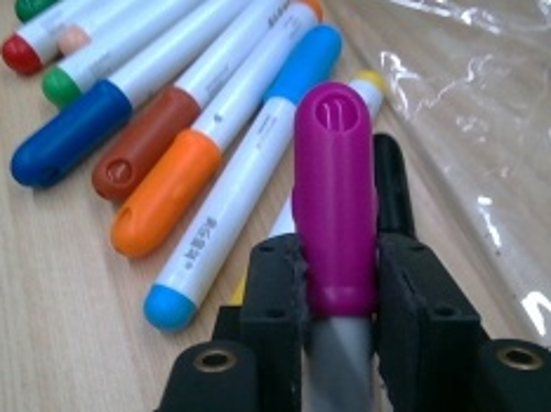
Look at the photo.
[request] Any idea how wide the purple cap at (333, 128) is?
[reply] roughly 17 millimetres
